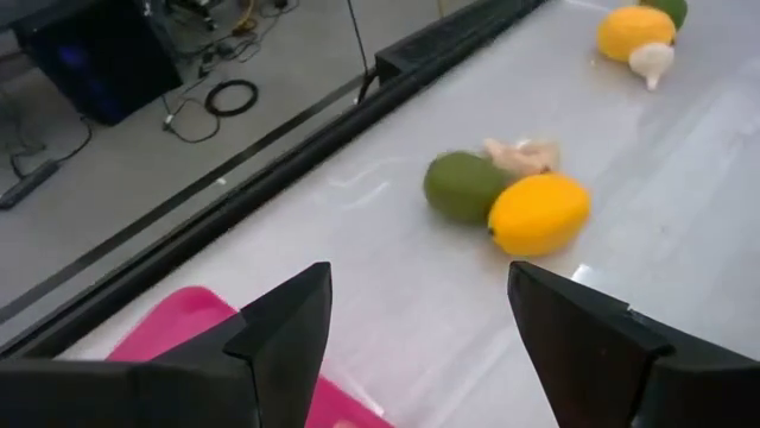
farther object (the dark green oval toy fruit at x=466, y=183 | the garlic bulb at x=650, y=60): garlic bulb
